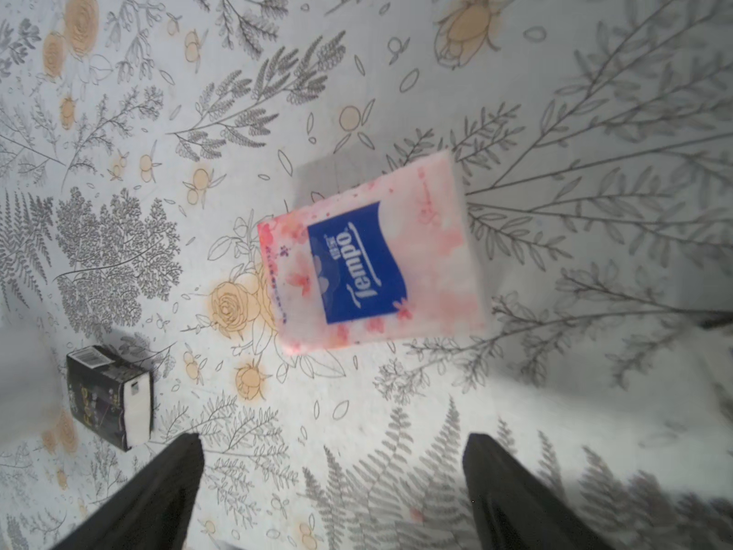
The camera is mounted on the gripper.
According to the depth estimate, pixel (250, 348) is 16 centimeters from the camera.
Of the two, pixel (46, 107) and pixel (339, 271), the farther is pixel (46, 107).
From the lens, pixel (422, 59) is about 11 centimeters away.
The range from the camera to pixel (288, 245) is 11 centimeters.
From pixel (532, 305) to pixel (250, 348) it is 13 centimeters.
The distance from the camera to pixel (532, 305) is 11 centimeters.
